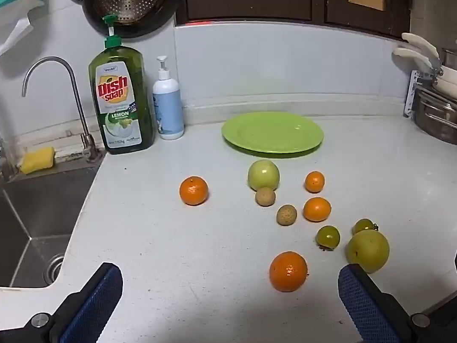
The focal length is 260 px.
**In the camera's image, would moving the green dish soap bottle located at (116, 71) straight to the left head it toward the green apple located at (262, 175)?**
No

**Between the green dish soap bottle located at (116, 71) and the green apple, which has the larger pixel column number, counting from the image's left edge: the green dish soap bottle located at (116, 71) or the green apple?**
The green apple

